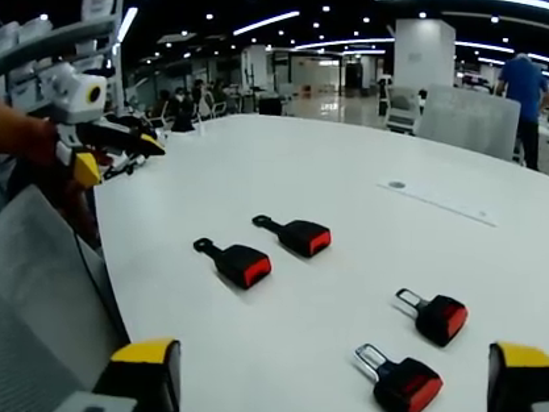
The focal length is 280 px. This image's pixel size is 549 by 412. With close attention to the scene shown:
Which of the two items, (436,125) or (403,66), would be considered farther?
(403,66)

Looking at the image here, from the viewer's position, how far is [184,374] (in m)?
0.234

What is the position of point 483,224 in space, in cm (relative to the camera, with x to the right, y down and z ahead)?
(39.5, 3.0, 41.9)

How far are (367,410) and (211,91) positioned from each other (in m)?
6.782

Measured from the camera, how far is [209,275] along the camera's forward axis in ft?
1.232

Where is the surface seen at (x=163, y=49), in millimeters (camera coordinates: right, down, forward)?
(-3039, -4049, 6018)

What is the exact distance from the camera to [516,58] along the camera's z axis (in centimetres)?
163.2

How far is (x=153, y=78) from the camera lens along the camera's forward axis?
20.205 ft

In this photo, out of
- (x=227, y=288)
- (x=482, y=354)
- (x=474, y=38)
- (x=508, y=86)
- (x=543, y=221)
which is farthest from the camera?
(x=474, y=38)

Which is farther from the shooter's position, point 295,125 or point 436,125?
point 295,125

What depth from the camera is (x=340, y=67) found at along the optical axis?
5.916m

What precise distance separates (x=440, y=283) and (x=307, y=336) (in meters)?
0.189

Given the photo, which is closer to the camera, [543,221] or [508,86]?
[543,221]

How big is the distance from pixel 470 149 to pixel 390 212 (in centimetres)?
78.9

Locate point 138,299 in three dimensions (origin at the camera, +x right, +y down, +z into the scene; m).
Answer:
(-0.194, 0.124, 0.339)

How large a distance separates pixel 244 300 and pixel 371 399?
0.189m

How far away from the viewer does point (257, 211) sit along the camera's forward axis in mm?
542

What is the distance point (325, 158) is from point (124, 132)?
606mm

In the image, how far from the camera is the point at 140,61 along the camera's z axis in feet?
19.428

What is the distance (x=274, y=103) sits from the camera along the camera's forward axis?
5.721 m

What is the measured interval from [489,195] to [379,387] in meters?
0.589

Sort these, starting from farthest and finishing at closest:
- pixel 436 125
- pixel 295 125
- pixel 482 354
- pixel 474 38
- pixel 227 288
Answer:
pixel 474 38
pixel 295 125
pixel 436 125
pixel 227 288
pixel 482 354

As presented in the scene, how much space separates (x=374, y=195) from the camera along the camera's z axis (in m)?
0.568
